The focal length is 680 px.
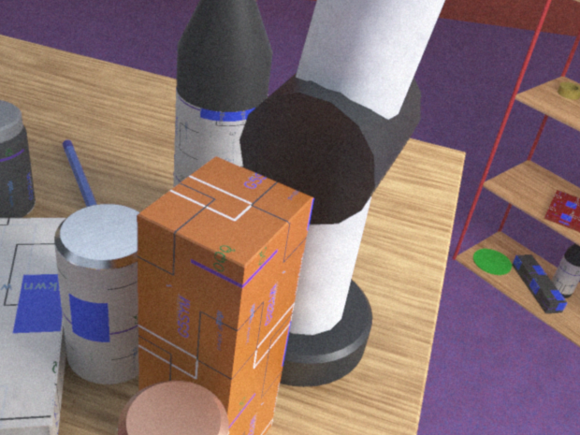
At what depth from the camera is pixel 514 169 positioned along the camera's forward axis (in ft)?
5.846

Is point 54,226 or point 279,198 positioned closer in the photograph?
point 279,198

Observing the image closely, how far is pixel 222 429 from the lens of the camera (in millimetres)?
321

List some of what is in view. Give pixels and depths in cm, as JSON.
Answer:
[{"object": "pencil", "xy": [79, 174], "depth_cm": 67.5}, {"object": "can", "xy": [99, 292], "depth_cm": 43.0}, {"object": "box", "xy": [221, 289], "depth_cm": 32.6}]

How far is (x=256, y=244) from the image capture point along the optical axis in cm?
32.3

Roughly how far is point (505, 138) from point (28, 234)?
2.139 meters

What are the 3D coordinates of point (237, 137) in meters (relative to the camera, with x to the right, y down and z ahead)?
(-0.043, -0.065, 0.546)

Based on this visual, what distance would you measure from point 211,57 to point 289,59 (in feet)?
7.554

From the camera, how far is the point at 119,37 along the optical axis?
8.897ft

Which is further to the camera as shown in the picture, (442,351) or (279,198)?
(442,351)

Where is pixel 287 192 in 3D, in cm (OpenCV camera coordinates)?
(-0.1, -1.4, 36.1)

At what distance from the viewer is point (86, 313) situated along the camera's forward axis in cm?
44.3

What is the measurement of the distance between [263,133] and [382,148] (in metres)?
0.071

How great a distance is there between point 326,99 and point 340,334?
0.680 feet

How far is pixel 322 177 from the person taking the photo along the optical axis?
1.326 feet

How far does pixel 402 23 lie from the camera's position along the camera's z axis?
0.358m

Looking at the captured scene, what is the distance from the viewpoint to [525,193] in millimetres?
1699
